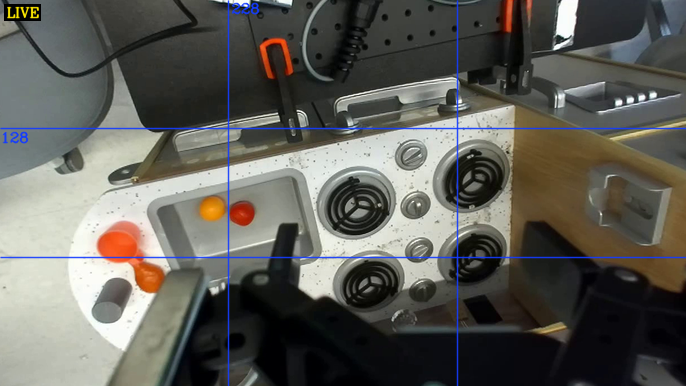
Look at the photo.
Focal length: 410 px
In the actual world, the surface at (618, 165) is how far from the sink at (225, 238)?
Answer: 59.8 cm
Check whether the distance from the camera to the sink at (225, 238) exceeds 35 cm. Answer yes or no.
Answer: yes
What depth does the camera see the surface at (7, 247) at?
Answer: 120.1 cm
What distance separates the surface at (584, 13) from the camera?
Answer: 52.7 cm
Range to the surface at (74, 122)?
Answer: 66.5 cm
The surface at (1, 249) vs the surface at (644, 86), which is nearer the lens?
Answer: the surface at (644, 86)
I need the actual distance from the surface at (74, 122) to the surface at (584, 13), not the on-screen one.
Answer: 76.6 cm
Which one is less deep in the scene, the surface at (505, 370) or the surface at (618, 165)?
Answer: the surface at (505, 370)
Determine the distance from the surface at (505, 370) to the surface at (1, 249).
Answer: 152.5 cm
